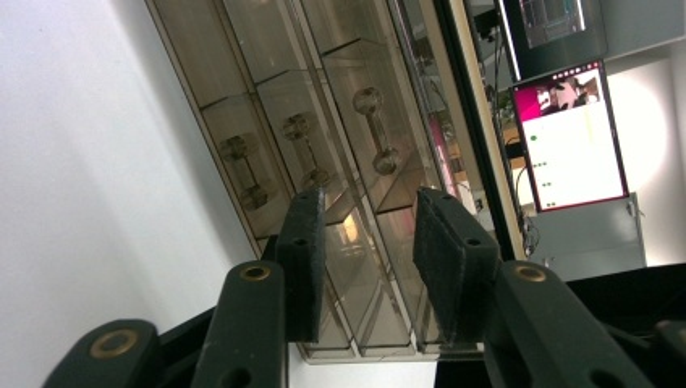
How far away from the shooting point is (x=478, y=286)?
0.245ft

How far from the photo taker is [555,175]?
6.802 ft

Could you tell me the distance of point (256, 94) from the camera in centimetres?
15.6

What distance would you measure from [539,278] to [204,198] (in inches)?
5.67

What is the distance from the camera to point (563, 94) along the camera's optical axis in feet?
6.231

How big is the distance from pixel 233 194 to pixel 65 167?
0.074 m

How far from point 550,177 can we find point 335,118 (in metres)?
2.301

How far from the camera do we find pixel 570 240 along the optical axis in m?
2.971

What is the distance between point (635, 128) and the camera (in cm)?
256.1

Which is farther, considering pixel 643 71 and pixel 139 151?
pixel 643 71

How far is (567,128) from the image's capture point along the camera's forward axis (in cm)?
196.6

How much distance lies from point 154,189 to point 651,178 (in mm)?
3481

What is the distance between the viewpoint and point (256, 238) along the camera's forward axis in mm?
184

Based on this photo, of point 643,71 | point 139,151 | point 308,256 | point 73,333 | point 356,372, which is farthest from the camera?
point 643,71

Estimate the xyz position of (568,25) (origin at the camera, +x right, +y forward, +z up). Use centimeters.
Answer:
(120.1, 185.2, 89.6)

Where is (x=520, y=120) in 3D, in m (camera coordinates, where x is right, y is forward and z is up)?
(1.020, 2.011, 0.421)

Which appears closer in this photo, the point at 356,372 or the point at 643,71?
the point at 356,372

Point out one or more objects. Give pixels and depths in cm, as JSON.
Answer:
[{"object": "drawer fronts", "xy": [324, 122], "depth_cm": 15.0}]
